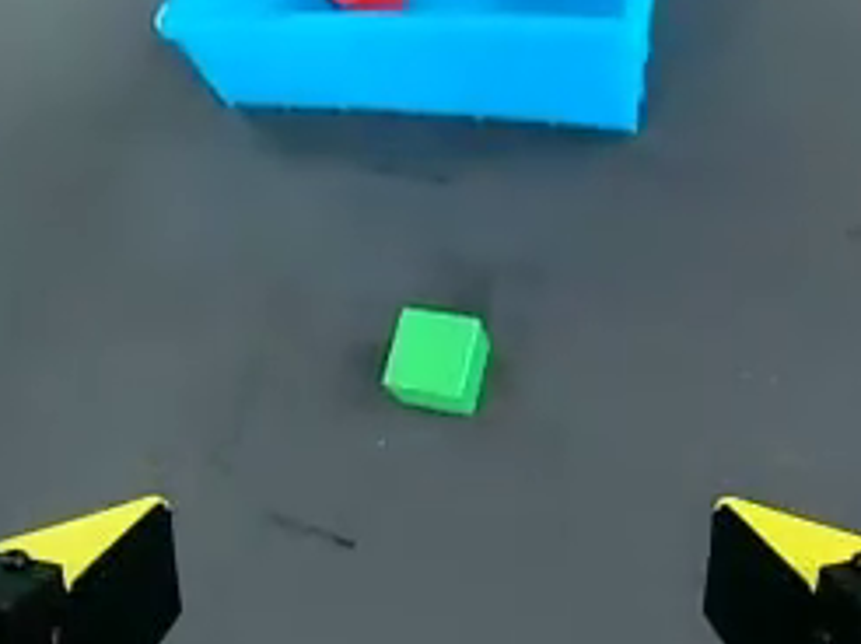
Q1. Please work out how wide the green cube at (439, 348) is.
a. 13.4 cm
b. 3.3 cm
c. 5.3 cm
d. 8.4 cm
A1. b

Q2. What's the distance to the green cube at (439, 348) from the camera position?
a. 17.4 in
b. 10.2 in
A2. b

